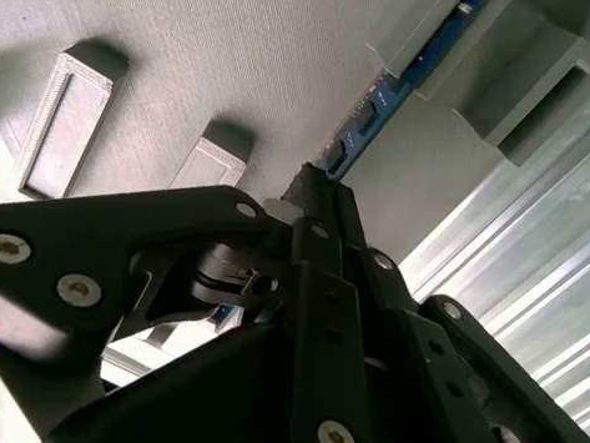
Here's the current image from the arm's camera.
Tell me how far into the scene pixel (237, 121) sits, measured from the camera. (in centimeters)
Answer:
~16.4cm.
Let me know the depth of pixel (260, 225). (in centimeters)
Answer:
~11.4cm.
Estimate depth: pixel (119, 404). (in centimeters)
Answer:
~6.4cm.
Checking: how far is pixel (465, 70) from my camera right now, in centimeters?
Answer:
~15.6cm.
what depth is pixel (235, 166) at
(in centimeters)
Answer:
~16.0cm.
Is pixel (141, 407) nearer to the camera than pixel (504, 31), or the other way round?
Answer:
Pixel (141, 407).
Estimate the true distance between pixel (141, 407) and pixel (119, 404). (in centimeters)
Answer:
~0.3cm.
